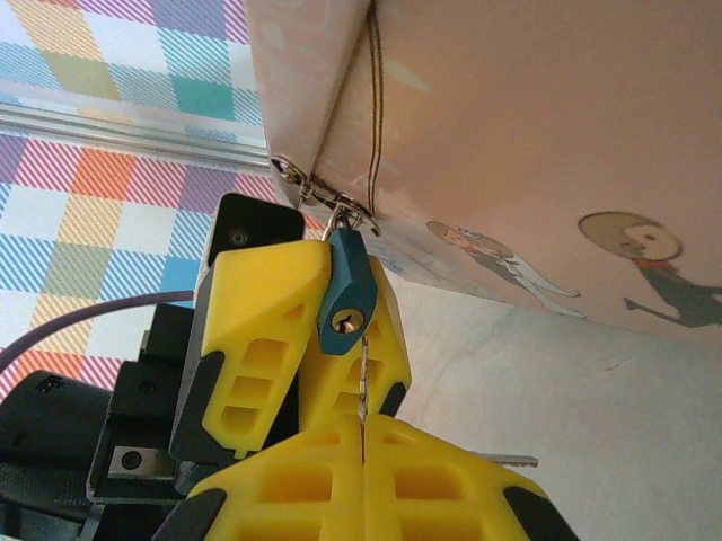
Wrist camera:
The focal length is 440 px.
If you measured straight from the spot at x=235, y=278 to the spot at x=399, y=471 with a ruler, what would you get?

Approximately 0.071 m.

i need the depth for the spot at x=235, y=278

Approximately 0.121 m.

Calculate the distance from the spot at x=552, y=346 to the spot at x=598, y=454.

Approximately 0.058 m.

In terms of depth, which comes first from the camera: the spot at x=399, y=471 or the spot at x=235, y=363?

The spot at x=399, y=471.

Hey, which is nearer the camera, the spot at x=598, y=454 or the spot at x=547, y=331?

The spot at x=598, y=454.

Estimate how far from the lens the spot at x=552, y=346 is.

Approximately 0.234 m.

The spot at x=362, y=289: more than 0.048 m from the lens or not?

Yes.

